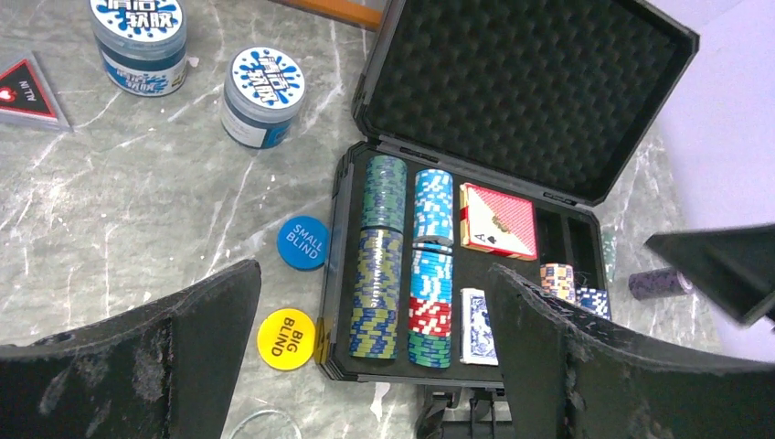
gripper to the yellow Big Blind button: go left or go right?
left

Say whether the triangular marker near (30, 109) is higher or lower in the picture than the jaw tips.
higher

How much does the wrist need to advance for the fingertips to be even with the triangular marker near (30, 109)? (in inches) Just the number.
6.7

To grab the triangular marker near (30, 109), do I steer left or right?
left

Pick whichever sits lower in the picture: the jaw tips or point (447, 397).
point (447, 397)

